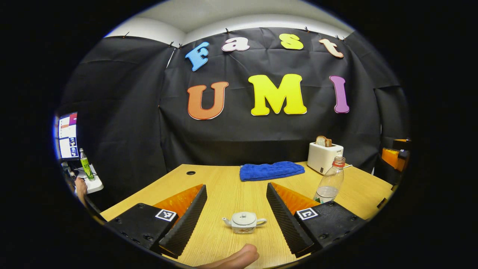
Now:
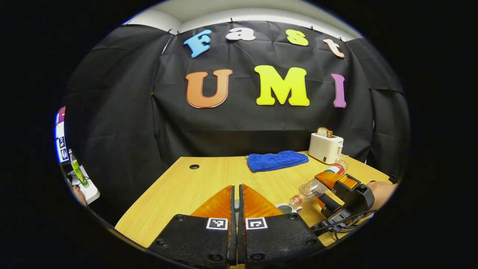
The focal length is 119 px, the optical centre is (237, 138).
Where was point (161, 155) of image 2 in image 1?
[166, 162]
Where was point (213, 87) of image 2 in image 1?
[211, 100]
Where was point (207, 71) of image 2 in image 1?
[205, 84]
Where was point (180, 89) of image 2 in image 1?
[182, 101]
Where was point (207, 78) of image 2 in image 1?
[205, 91]
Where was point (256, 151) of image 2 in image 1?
[253, 161]
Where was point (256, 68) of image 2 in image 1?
[250, 79]
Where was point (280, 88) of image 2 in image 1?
[274, 97]
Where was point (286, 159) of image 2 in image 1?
[279, 170]
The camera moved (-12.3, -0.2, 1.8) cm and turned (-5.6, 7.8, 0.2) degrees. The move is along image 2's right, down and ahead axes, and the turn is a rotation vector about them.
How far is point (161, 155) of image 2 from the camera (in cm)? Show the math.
In image 1: (166, 162)
Lens distortion: too large to triangulate
Depth ≈ 71.9 cm
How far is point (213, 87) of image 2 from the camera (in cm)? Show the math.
In image 1: (211, 100)
Lens distortion: too large to triangulate
Depth ≈ 65.9 cm
